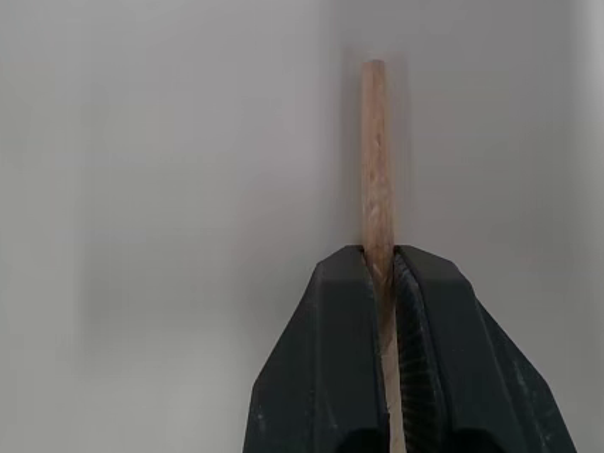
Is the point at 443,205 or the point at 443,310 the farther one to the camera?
the point at 443,205

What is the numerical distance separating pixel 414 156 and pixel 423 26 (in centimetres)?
2.6

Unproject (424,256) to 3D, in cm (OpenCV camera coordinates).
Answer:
(2.0, 0.5, 9.0)

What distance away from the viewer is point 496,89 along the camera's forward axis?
10.9 centimetres

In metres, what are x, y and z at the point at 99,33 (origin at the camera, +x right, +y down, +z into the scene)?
(-0.037, -0.036, 0.104)

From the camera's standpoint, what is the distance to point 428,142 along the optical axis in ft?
0.35

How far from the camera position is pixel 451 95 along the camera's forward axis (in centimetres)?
10.8

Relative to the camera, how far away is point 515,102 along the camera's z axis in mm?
109

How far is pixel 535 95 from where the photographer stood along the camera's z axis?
0.361 feet

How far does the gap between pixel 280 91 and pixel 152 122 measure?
0.02 meters

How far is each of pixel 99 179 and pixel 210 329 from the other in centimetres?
3.4

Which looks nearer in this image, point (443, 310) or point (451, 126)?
point (443, 310)

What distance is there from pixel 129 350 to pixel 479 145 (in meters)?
0.07

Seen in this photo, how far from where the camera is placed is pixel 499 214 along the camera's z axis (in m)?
0.11

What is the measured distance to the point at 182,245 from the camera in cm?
10.2

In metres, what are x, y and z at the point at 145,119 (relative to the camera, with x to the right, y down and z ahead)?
(-0.028, -0.020, 0.103)

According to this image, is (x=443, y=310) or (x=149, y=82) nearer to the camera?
(x=443, y=310)

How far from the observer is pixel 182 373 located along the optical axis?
0.10 metres

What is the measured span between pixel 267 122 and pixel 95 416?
6.1 cm

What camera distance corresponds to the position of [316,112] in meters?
0.11

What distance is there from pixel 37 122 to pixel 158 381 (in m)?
0.05
